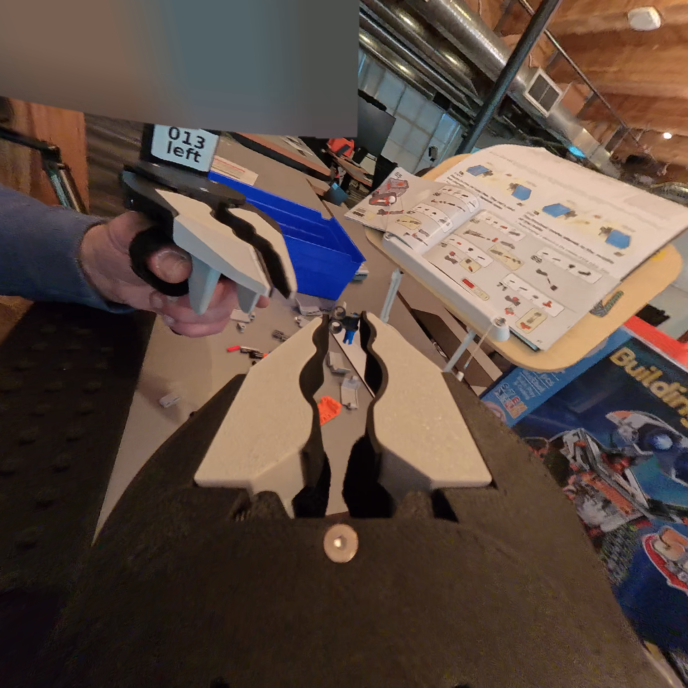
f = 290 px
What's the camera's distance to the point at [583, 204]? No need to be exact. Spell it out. thirty-eight centimetres
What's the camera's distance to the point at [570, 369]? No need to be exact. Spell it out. thirty-four centimetres
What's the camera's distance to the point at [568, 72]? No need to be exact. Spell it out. four hundred forty-two centimetres
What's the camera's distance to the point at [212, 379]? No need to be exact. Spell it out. thirty-two centimetres
